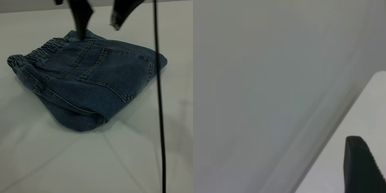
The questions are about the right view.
I'd like to know the distance between the surface at [233, 85] and the pale wall @ [245, 80].
1) 0.029 m
2) 0.016 m
3) 0.009 m
1)
Which has the lower depth value, the surface at [323, 117] or the pale wall @ [245, 80]?
1) the pale wall @ [245, 80]
2) the surface at [323, 117]
1)
How far back from the lens is the surface at [309, 80]?
1) 0.671 m
2) 1.341 m
1)
Which one is less deep in the scene, the surface at [337, 173] or the surface at [233, 85]?
1) the surface at [337, 173]
2) the surface at [233, 85]
2)
From where this photo was taken, how far away is the surface at [257, 133]?
1) 1.043 m
2) 0.571 m
3) 1.904 m
2)
The surface at [328, 67] is how far from the surface at [323, 117]?
1) 0.055 m
2) 0.159 m
3) 0.093 m
4) 0.032 m
2)
For the log: distance between the surface at [257, 133] and the surface at [309, 80]?
1) 0.207 m
2) 0.120 m
1)
camera to the surface at [383, 132] distance pls
1) 0.673 m
2) 1.156 m
1)
